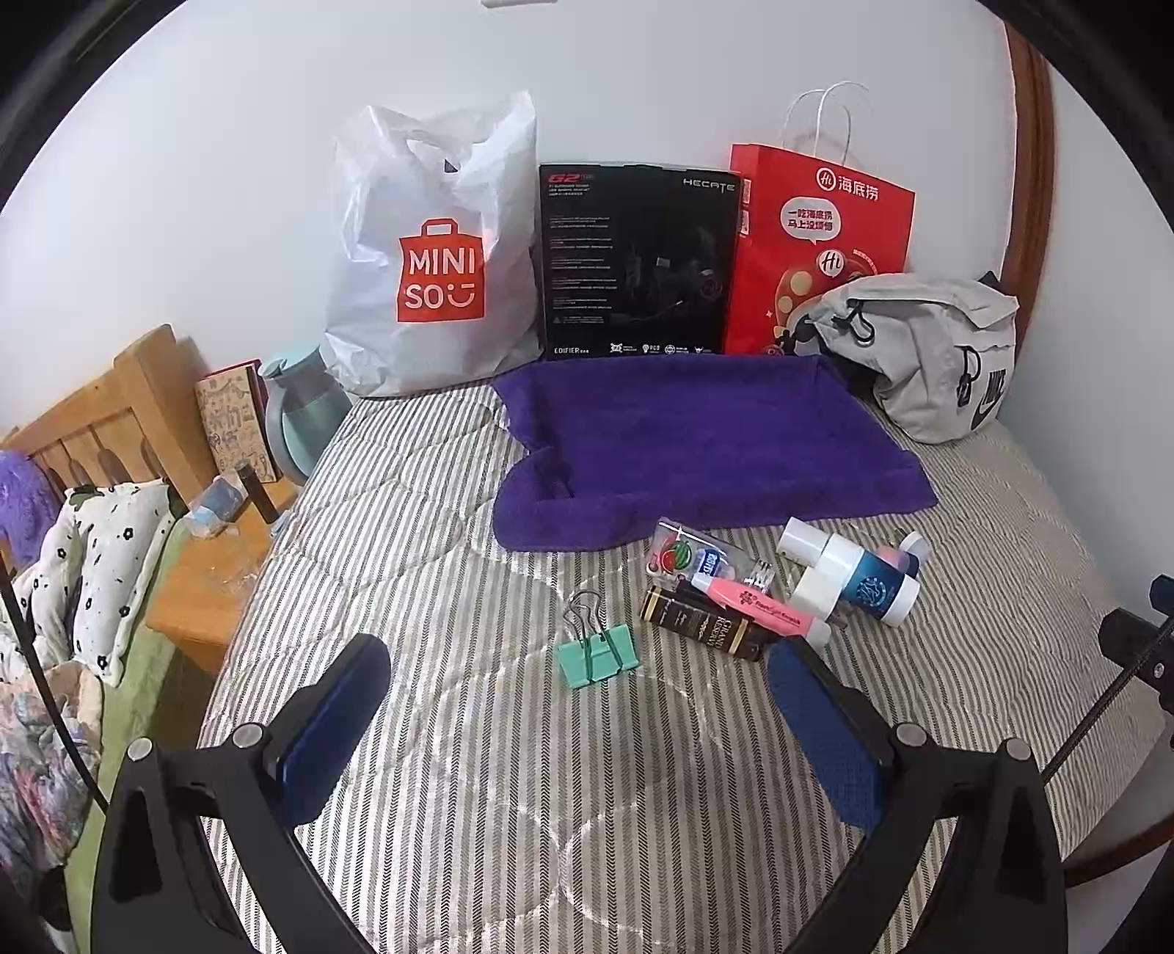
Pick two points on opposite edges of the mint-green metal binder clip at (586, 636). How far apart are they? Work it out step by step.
Actual size ≈ 3.9 cm
Edge pixels: (559, 645), (626, 624)
Size in pixels = √((626 − 559)² + (645 − 624)²) = 70 px
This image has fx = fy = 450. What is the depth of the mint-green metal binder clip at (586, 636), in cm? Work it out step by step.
Distance from the camera = focal length × actual size / size in pixels = 450 × 3.9 / 70 = 25.1 cm
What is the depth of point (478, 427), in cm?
42.5
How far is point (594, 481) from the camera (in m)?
0.35
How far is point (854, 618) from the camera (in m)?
0.26
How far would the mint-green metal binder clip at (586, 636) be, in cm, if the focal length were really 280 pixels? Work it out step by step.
Distance from the camera = focal length × actual size / size in pixels = 280 × 3.9 / 70 = 15.6 cm
